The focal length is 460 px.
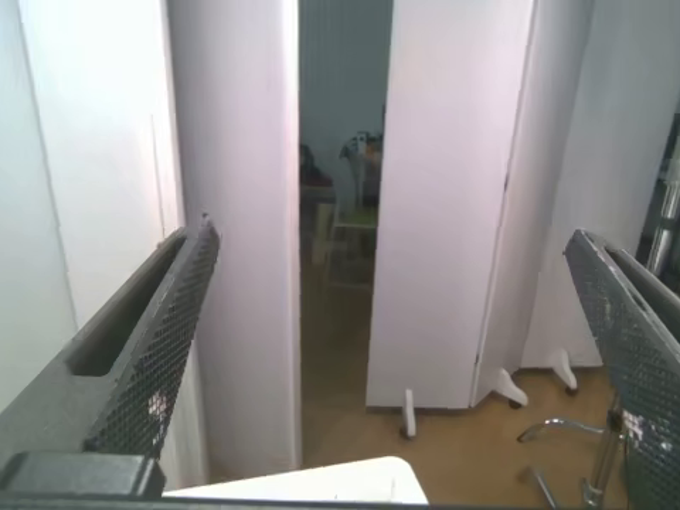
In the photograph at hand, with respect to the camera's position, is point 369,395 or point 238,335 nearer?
point 238,335

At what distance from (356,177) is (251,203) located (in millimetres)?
2693

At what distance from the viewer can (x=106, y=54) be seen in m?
0.887

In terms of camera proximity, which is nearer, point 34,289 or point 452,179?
point 34,289

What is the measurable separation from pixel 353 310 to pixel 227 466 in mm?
1192

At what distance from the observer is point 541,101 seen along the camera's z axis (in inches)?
56.51

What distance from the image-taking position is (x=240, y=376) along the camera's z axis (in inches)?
52.19

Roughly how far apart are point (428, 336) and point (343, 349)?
0.652 meters

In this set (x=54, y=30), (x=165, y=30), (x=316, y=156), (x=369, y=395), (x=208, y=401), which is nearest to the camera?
(x=165, y=30)

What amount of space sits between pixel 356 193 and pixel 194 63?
2.641 meters

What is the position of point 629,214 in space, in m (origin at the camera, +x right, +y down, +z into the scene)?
(1.130, -0.157, 1.748)

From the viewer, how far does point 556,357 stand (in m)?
1.968

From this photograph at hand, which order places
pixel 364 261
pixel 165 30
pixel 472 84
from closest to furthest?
pixel 165 30, pixel 472 84, pixel 364 261

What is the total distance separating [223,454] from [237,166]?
94.1 centimetres

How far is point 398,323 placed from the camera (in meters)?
1.613

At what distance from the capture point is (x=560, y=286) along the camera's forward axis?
1875mm

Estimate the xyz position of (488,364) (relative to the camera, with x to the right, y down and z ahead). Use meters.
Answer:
(0.560, 0.415, 1.715)

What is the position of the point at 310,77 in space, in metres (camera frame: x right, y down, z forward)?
(-0.259, -1.607, 4.179)

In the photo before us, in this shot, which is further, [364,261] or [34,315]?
[364,261]

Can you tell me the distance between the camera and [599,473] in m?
1.028

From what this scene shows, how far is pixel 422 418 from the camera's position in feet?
5.697

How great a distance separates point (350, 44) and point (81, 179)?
3.537 m

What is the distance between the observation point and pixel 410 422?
1.630 m
